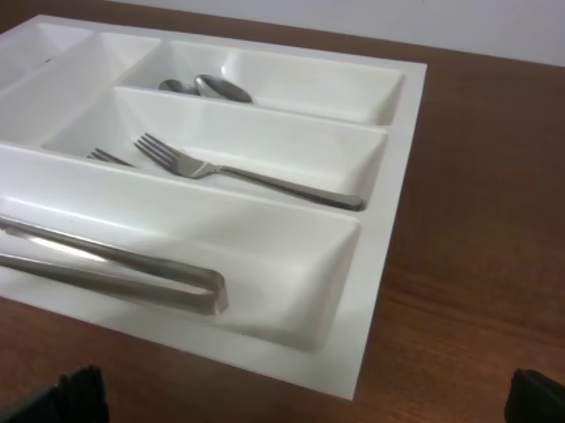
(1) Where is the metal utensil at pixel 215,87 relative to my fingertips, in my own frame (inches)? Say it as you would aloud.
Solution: Left by three inches, then up by one inch, then forward by fourteen inches
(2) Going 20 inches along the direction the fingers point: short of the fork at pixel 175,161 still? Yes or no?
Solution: No
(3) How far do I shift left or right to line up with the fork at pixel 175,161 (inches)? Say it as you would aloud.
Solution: Left by four inches
